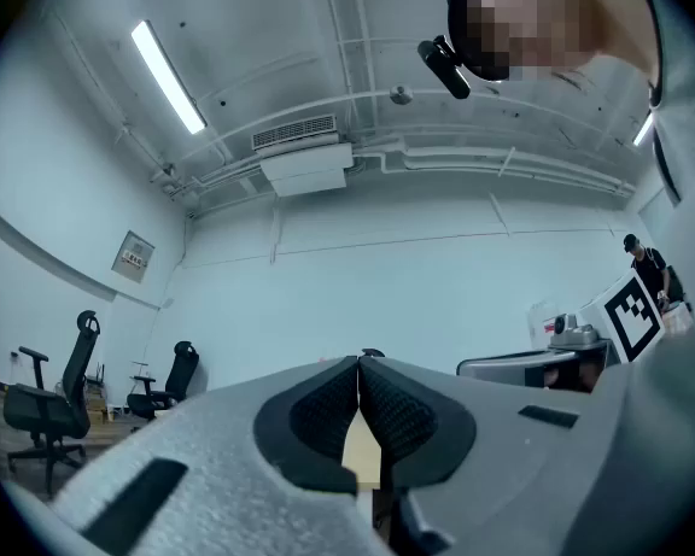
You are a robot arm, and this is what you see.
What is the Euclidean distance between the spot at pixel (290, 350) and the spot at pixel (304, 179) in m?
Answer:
Straight line: 1.78 m.
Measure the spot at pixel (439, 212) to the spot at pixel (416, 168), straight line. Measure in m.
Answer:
It's about 0.56 m.
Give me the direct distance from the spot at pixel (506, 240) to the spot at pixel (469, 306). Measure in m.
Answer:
Best guess: 0.91 m.
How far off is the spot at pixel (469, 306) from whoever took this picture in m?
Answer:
Approximately 1.40 m.
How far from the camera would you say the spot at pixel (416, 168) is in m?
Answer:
Somewhere near 1.58 m.
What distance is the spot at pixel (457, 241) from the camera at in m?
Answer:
Roughly 1.64 m from the viewpoint.
